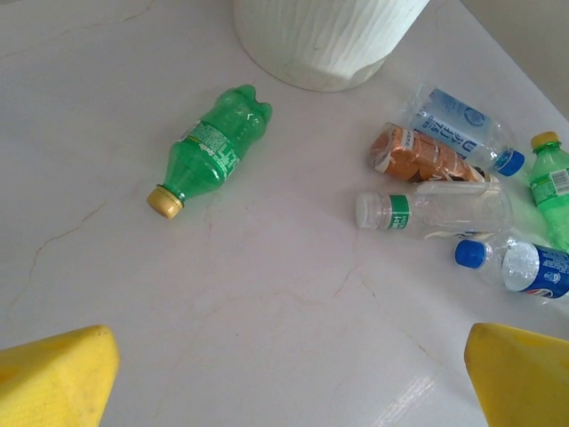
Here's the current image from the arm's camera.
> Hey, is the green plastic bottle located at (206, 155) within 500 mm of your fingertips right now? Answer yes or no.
yes
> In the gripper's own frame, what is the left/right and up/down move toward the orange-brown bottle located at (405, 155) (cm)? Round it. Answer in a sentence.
Aligning the claw with the orange-brown bottle located at (405, 155) in the gripper's frame takes 13 cm to the right and 4 cm down.
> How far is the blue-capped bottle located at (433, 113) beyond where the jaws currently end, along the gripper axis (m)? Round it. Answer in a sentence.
The along-axis distance from the fingertips to the blue-capped bottle located at (433, 113) works out to 0.35 m.
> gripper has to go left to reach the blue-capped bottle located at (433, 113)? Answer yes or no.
no
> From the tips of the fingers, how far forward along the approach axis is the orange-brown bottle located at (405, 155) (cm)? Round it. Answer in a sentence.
The along-axis distance from the fingertips to the orange-brown bottle located at (405, 155) works out to 30 cm.
